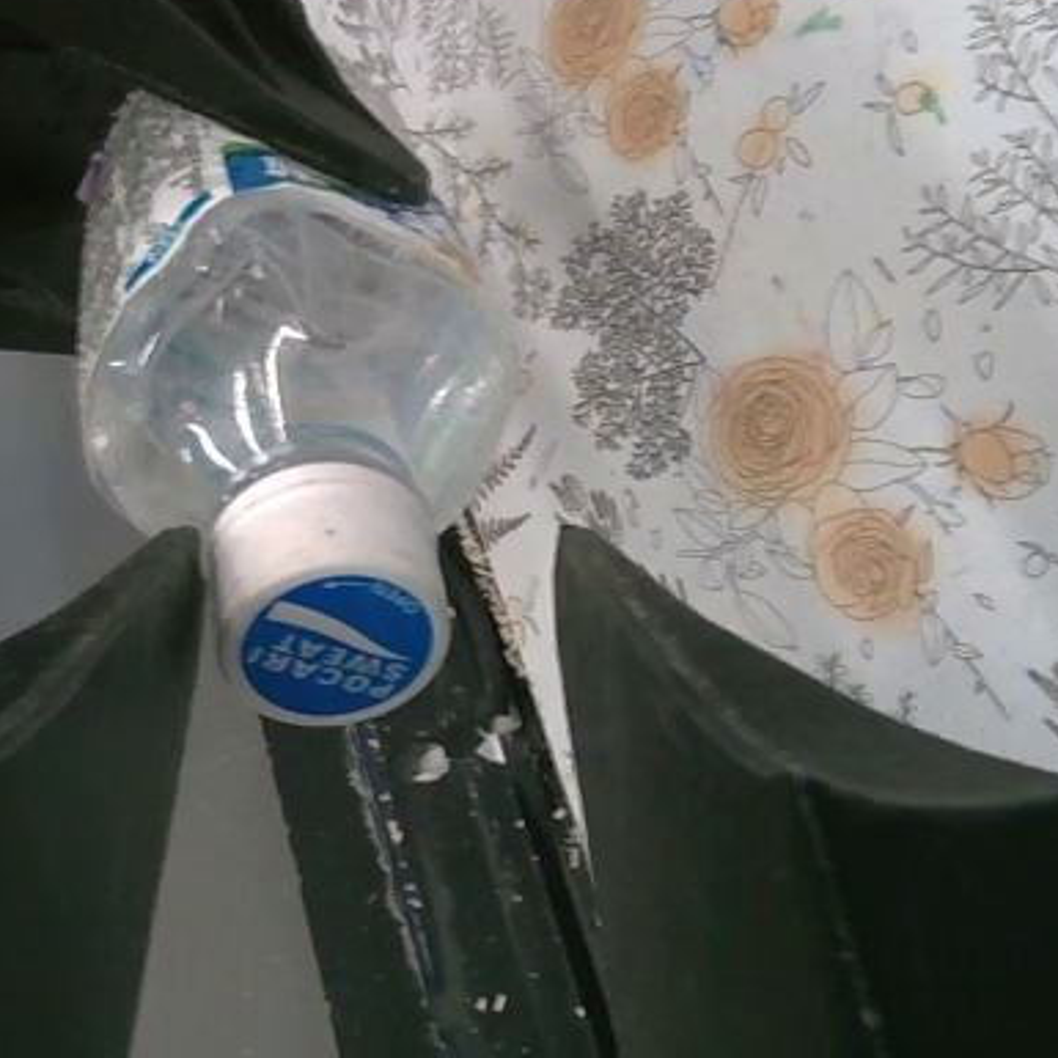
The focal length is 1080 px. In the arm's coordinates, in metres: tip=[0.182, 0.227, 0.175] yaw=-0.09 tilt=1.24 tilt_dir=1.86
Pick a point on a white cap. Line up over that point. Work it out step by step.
White cap: pixel (331, 611)
Spot straight below the gripper: (891, 583)
Offset right in the image ~ 0.009 m, ignoring height (the point only appears left of the landing spot because of the viewpoint)
Offset up in the image ~ -0.008 m
Image right, in the arm's axes = (cos(yaw), sin(yaw)) = (cos(-0.09), sin(-0.09)) = (0.996, -0.090)
Image up, in the arm's axes = (-sin(yaw), cos(yaw)) = (0.090, 0.996)
Move = offset right * image right + offset up * image up = 0.009 * (0.996, -0.090) + (-0.008) * (0.090, 0.996) = (0.008, -0.009) m
Target = tip + move = (0.182, 0.227) + (0.008, -0.009) = (0.190, 0.218) m
Distance to move = sqrt(0.008**2 + (-0.009)**2) = 0.012 m
Lined up before moving (within 0.02 m)? 0.012 < 0.02, so yes
